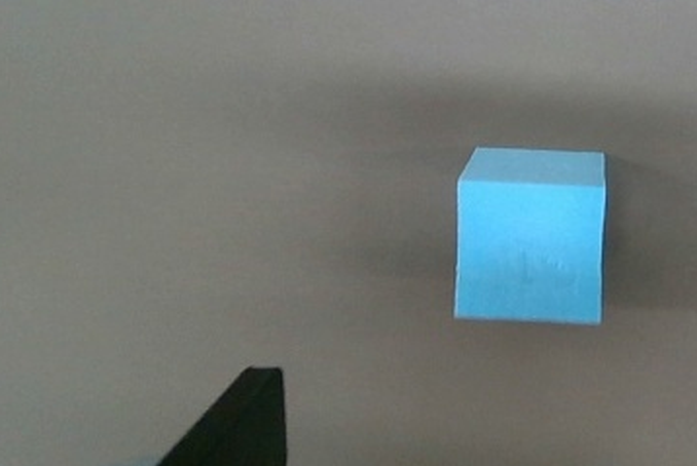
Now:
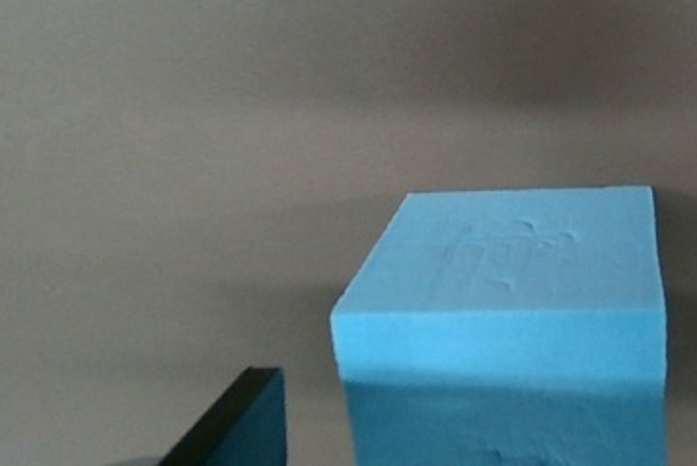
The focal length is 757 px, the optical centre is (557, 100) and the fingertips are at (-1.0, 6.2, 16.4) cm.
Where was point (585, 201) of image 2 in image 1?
[569, 155]
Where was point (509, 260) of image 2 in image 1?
[534, 170]
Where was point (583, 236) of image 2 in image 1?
[568, 165]
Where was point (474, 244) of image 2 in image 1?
[517, 165]
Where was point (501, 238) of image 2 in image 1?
[529, 164]
